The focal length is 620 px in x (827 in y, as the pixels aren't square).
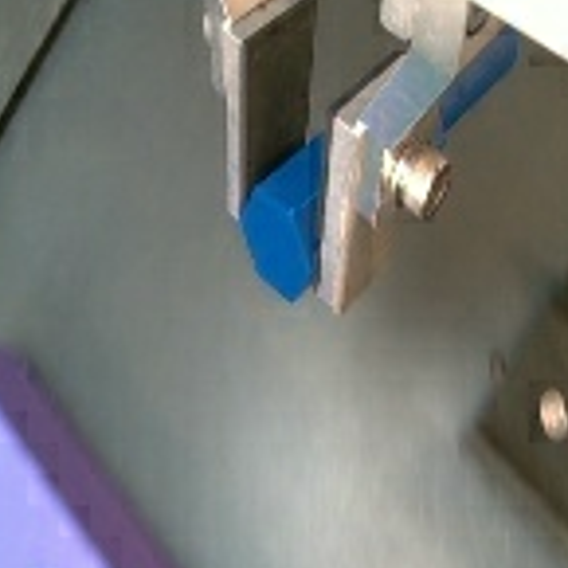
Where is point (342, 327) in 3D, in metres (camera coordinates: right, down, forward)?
(0.027, 0.015, 0.284)

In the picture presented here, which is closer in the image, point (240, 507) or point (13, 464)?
point (13, 464)

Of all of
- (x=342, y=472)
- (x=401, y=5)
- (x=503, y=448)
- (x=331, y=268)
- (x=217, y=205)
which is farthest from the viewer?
(x=217, y=205)

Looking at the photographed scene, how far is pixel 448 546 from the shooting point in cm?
25.7

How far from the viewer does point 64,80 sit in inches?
13.66

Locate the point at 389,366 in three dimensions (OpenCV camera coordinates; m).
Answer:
(0.047, 0.028, 0.275)

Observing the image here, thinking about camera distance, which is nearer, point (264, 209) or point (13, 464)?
point (264, 209)

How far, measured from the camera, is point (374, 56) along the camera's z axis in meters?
0.300

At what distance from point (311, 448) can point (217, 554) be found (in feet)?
0.193

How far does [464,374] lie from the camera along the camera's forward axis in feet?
0.874

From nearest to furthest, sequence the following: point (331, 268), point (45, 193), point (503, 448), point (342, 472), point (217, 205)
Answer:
point (331, 268) < point (503, 448) < point (342, 472) < point (217, 205) < point (45, 193)

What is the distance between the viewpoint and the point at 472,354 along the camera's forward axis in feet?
0.876

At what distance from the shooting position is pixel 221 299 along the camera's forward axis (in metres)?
0.302

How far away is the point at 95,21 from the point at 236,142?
237 millimetres

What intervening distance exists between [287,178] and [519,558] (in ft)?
0.568

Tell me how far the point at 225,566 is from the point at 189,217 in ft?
0.427

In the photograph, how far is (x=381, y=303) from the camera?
0.921ft

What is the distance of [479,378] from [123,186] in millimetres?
193

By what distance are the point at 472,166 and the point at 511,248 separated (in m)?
0.033

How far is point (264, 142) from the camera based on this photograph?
15.1cm

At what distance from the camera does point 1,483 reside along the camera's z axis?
0.257 metres

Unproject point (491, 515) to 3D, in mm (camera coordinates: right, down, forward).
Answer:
(87, 73, 255)

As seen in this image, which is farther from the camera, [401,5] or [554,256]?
[554,256]
